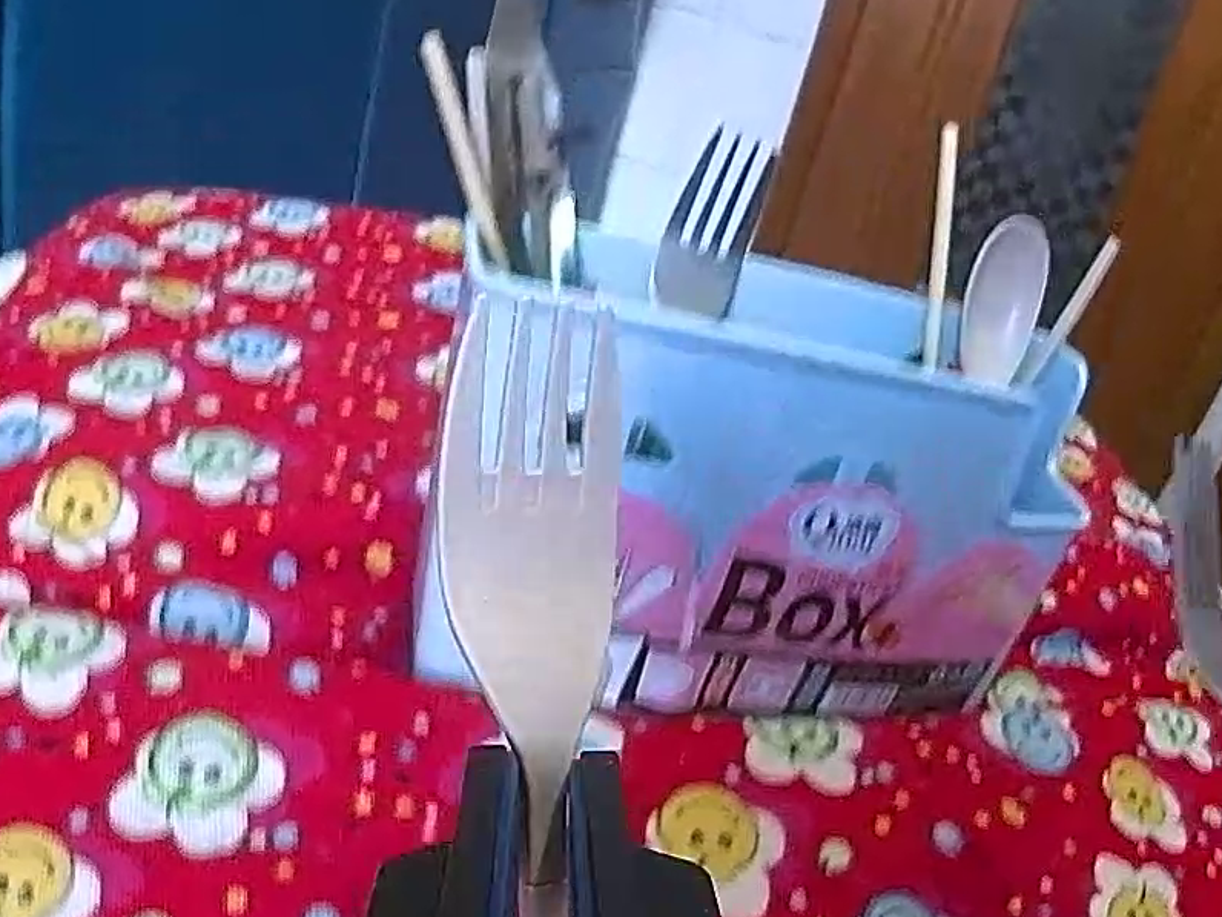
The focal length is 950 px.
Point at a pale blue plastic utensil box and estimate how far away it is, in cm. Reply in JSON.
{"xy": [842, 527], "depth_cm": 23.1}
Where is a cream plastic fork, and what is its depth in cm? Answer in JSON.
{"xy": [525, 535], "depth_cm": 13.0}
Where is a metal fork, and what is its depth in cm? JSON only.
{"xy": [713, 223], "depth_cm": 25.1}
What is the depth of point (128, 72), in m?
0.636
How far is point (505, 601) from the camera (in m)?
0.127
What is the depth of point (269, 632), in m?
0.266
